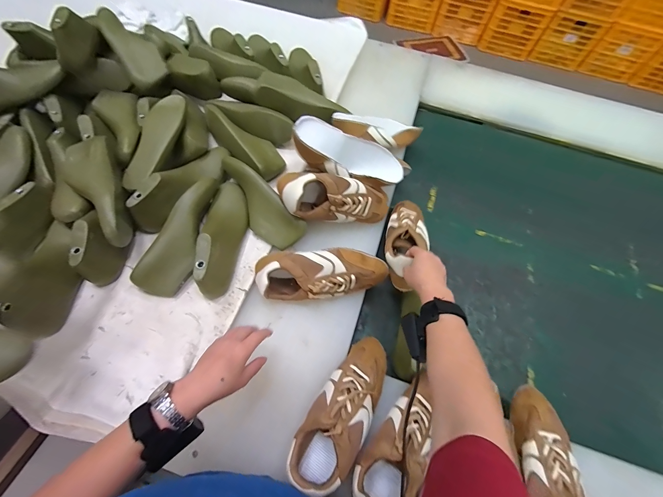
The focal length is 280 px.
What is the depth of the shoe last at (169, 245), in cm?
59.1
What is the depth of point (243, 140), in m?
0.684
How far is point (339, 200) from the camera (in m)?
0.568
